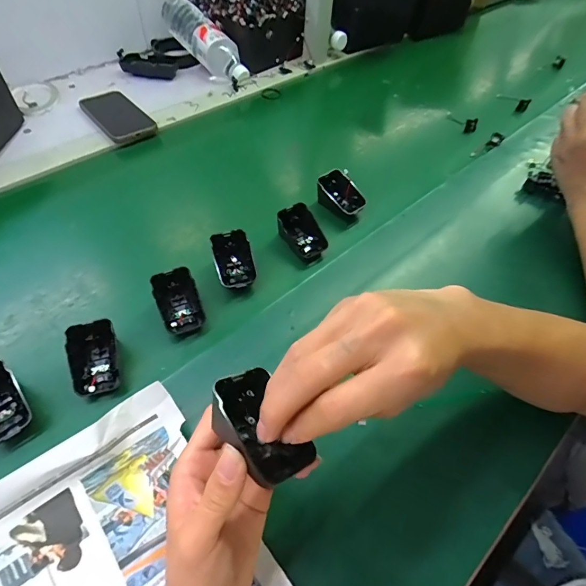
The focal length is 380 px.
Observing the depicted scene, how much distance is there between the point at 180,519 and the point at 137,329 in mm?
241

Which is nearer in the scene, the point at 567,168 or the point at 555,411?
the point at 555,411

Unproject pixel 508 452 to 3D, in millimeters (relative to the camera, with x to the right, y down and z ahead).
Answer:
(194, 144, 340)

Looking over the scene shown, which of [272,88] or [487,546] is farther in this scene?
[272,88]

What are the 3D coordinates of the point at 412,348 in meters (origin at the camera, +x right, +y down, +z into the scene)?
(0.056, 0.026, 0.178)

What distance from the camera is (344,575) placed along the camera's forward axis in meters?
0.29

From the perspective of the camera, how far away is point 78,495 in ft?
1.00

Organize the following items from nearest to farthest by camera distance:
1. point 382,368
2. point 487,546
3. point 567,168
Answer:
1. point 382,368
2. point 487,546
3. point 567,168

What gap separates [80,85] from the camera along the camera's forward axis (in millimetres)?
729

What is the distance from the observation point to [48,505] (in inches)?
11.83

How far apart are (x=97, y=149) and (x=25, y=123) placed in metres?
0.16

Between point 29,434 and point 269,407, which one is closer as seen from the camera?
point 269,407

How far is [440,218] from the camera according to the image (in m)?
0.54

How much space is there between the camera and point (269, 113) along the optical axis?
873 millimetres

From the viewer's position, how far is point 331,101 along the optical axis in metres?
0.95

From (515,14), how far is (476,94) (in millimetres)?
537

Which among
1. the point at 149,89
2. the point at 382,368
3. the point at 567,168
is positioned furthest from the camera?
the point at 149,89

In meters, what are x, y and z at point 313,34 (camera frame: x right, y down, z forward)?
(0.041, -0.513, 0.766)

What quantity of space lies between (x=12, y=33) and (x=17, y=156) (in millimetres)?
405

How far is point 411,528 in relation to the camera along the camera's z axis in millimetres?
315

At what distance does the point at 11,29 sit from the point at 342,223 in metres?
0.81

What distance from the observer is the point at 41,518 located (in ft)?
0.97

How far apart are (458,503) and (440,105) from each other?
1.08 m
